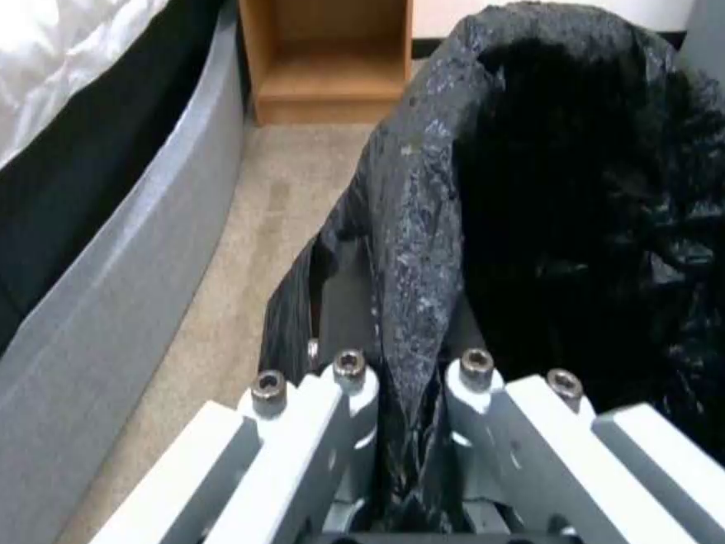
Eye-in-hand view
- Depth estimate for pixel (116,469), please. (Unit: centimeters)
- About 54.0 centimeters from the camera.
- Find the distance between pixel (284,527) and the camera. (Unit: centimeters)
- Pixel (284,527) sits about 6.3 centimeters away.
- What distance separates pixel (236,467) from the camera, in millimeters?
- 79 millimeters from the camera.
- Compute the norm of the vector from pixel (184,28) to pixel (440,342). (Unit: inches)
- approx 33.6 inches
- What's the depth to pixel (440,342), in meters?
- That's 0.096 meters.
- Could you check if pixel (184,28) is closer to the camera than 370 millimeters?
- nope
